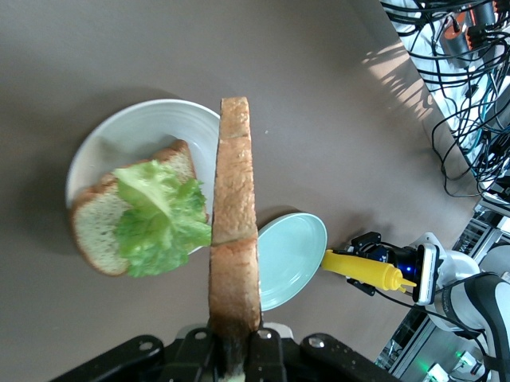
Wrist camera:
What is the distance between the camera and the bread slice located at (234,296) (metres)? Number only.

0.112

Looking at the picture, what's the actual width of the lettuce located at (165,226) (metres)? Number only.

0.099

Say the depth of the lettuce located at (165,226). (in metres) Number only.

0.323

